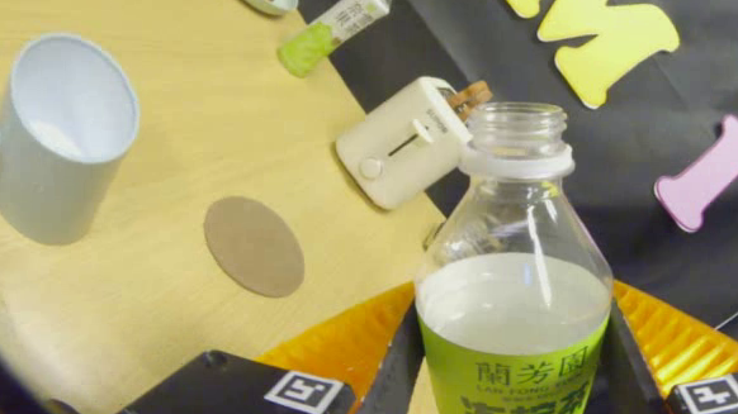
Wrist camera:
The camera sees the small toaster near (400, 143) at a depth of 50 centimetres.
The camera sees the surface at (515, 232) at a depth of 11 centimetres.
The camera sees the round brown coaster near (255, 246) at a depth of 36 centimetres.
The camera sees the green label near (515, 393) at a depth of 11 centimetres.
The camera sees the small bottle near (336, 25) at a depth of 54 centimetres.
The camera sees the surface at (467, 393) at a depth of 12 centimetres.
